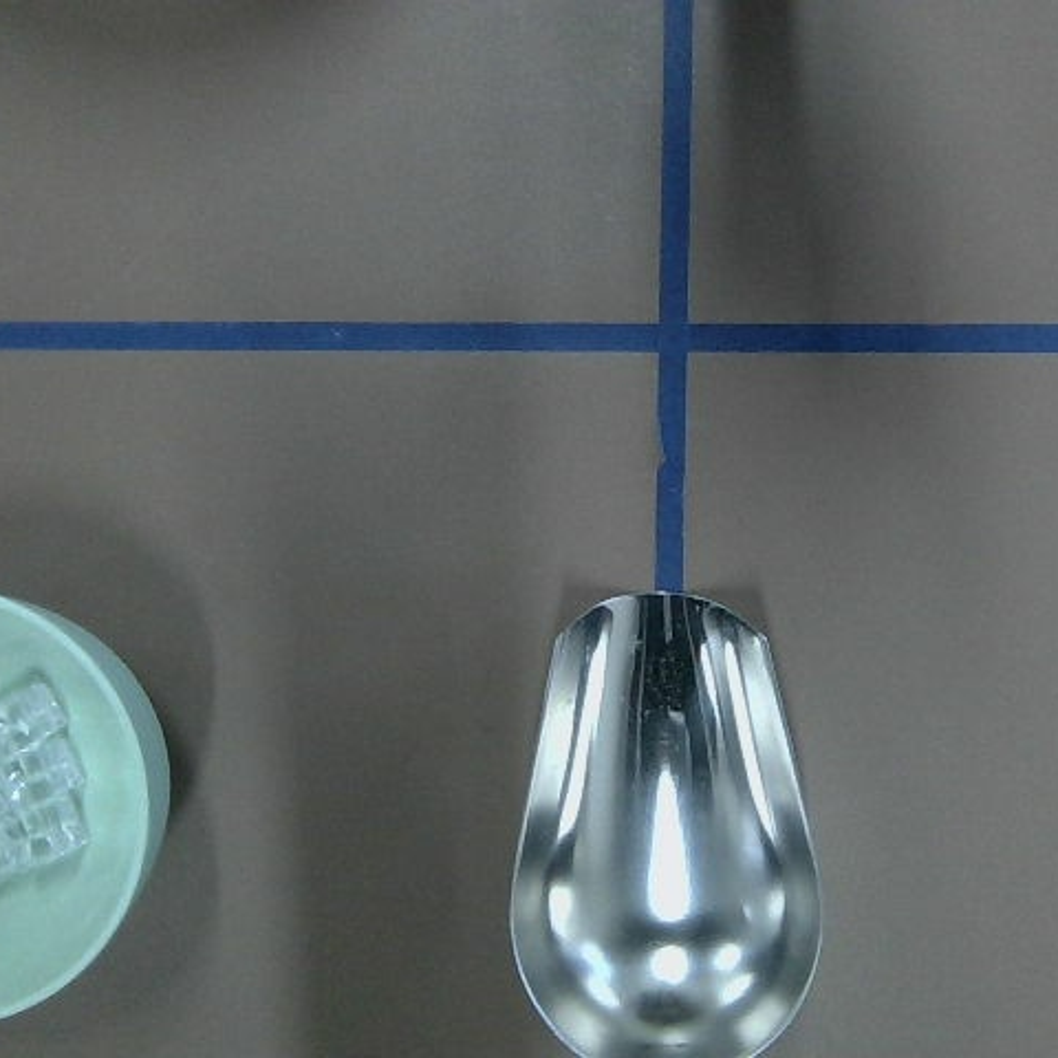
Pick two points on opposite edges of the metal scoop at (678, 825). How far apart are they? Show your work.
Real size ≈ 9.5 cm
Endpoints: (523, 825), (807, 825)
Size in pixels = 807 - 523 = 284 px
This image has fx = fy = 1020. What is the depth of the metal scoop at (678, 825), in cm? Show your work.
Depth = focal length × real size / size in pixels = 1020 × 9.5 / 284 = 34.1 cm
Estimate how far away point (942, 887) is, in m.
0.35
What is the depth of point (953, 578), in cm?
35.3
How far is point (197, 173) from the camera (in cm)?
36.3
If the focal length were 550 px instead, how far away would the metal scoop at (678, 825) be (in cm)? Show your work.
Depth = focal length × real size / size in pixels = 550 × 9.5 / 284 = 18.4 cm
